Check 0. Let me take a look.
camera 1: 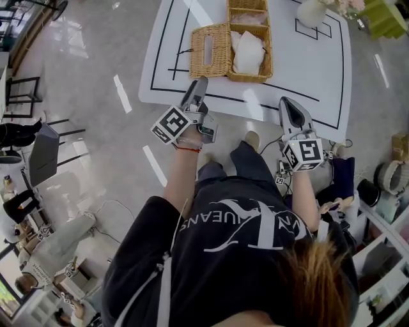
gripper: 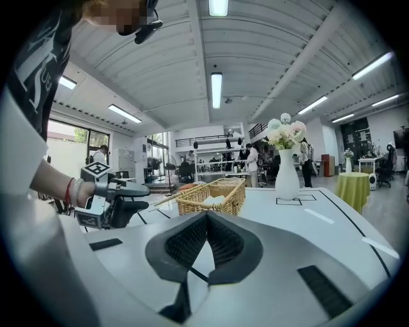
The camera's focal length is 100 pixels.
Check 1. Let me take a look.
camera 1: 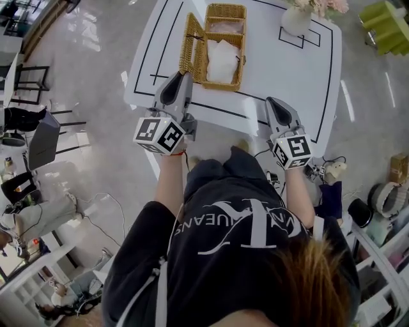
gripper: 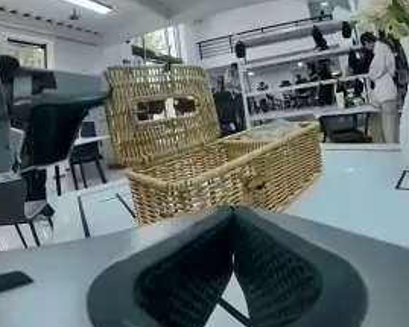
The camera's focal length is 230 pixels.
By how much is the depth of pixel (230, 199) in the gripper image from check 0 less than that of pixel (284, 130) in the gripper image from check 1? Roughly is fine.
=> 0.1 metres
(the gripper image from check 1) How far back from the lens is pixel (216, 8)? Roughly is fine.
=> 3.4 metres
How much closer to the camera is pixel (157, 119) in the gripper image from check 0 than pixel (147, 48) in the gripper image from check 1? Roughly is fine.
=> 1.6 metres
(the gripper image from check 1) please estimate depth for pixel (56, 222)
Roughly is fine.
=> 0.4 metres
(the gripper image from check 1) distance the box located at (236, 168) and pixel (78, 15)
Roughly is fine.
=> 3.8 metres
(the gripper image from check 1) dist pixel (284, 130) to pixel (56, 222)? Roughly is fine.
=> 0.4 metres
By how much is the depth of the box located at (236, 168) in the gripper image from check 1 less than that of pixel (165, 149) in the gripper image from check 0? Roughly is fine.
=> 4.6 metres
